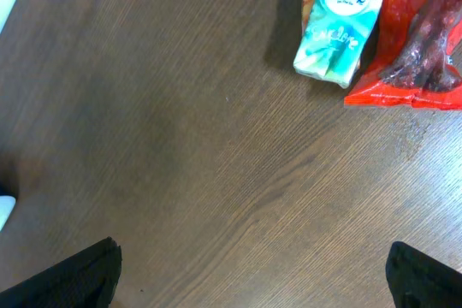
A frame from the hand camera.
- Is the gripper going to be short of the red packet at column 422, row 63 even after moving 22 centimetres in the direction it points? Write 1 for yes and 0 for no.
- 0
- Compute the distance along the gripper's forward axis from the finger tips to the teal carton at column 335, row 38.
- About 7 inches along the axis.
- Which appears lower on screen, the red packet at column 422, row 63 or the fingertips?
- The fingertips are lower in the photo.
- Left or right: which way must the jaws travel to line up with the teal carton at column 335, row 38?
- Right.
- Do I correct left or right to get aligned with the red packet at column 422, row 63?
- The answer is right.
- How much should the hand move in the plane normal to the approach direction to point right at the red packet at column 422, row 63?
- Go 5 inches right and 2 inches up.
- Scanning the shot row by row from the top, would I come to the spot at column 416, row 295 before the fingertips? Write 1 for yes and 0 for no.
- 0.
